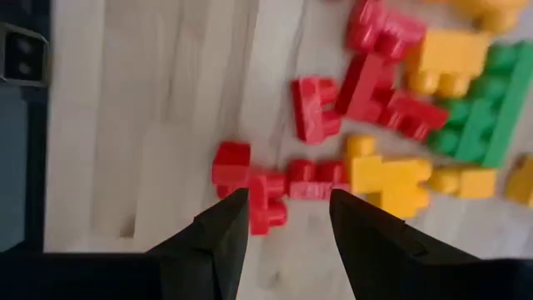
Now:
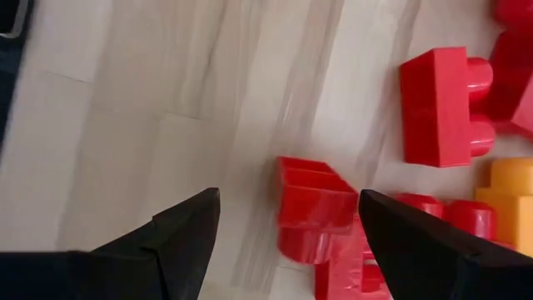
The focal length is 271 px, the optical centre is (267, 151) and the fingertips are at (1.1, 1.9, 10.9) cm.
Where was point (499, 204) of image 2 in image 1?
[345, 162]
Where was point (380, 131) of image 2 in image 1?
[282, 122]
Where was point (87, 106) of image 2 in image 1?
[96, 121]
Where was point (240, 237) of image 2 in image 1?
[200, 199]
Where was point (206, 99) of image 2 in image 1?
[172, 111]
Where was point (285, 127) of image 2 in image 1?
[222, 125]
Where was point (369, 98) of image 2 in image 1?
[273, 102]
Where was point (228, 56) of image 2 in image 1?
[182, 82]
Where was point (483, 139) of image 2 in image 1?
[331, 127]
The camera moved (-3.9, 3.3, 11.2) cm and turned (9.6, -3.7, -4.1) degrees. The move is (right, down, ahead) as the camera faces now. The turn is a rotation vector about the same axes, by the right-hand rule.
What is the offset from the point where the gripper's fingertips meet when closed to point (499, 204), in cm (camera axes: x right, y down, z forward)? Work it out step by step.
Match in image 1: (345, 162)
Lens distortion: small
Corrected for the turn = (345, 162) rotated by (-9.6, 3.7, 4.1) degrees = (364, 215)
Shift in x = 364 − 499 = -135 px
Pixels from centre = 364 − 267 = 97 px
Depth = (focal length × move right − pixels from centre × move ahead) / shift = (271 × (-3.9) − 97 × 11.2) / (-135) = (-1056.9 − 1086.4) / (-135) = -2143.3 / (-135) = 15.9 cm
Right of the camera ≈ 13.8 cm
Down from the camera ≈ 3.2 cm
Offset = (right, down, depth) − fingertips = (13.8, 3.2, 15.9) − (1.1, 1.9, 10.9) = (12.7, 1.3, 5.0) cm
If I closed now, would that point be between the fingertips? no
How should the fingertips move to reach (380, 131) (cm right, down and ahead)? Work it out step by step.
Match in image 1: (282, 122)
Lens distortion: small
Corrected for the turn = (282, 122) rotated by (-9.6, 3.7, 4.1) degrees = (300, 169)
Shift in x = 300 − 380 = -80 px
Pixels from centre = 300 − 267 = 33 px
Depth = (focal length × move right − pixels from centre × move ahead) / shift = (271 × (-3.9) − 33 × 11.2) / (-80) = (-1056.9 − 369.6) / (-80) = -1426.5 / (-80) = 17.8 cm
Right of the camera = (x − centre x) × depth / focal length = (380 − 267) × 17.8 / 271 = 7.4 cm
Down from the camera = (y − centre y) × depth / focal length = (131 − 151) × 17.8 / 271 = -1.3 cm
Offset = (right, down, depth) − fingertips = (7.4, -1.3, 17.8) − (1.1, 1.9, 10.9) = (6.3, -3.2, 6.9) cm
If I closed now, would that point be between the fingertips? no
